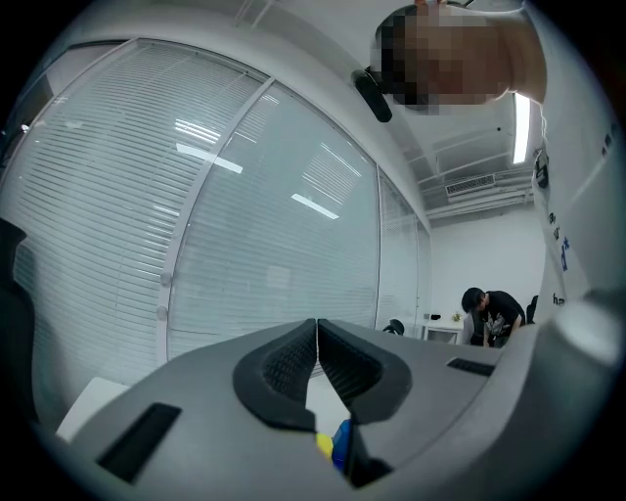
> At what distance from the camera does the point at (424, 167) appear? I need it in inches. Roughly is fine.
84 in
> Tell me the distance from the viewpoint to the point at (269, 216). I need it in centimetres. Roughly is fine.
54 cm
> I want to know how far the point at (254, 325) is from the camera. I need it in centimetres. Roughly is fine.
46 cm
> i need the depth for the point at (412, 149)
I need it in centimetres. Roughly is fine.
193 cm
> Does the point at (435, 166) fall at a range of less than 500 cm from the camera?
Yes
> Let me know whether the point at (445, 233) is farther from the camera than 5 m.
No
